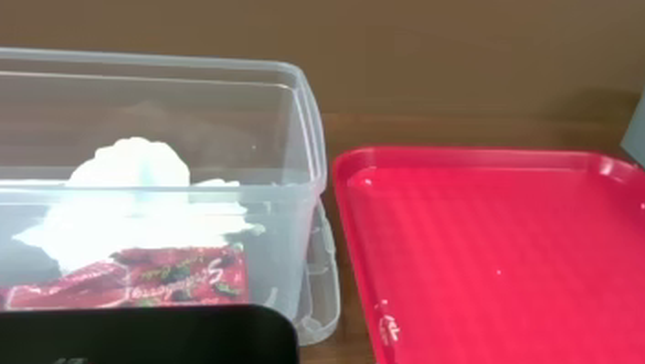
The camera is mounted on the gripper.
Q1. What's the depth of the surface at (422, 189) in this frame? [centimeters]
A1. 49.6 centimeters

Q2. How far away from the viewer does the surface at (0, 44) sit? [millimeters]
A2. 569 millimeters

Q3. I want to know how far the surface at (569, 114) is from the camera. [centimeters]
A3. 66.8 centimeters

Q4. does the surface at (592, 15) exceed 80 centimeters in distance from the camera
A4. no

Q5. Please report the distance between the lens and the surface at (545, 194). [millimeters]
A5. 501 millimeters

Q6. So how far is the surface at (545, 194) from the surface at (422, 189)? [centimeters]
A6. 11.0 centimeters

